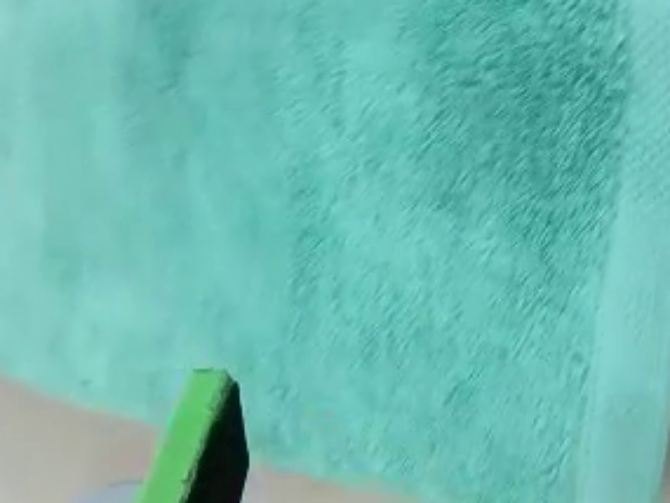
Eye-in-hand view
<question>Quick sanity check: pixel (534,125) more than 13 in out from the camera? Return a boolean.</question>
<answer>False</answer>
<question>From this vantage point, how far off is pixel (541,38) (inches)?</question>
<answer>7.2 in</answer>
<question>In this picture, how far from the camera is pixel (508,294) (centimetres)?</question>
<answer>20.3 cm</answer>
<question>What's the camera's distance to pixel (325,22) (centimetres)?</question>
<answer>21.3 cm</answer>
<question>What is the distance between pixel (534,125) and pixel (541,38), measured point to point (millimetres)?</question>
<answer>20 mm</answer>
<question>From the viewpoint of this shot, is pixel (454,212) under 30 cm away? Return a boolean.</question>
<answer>True</answer>
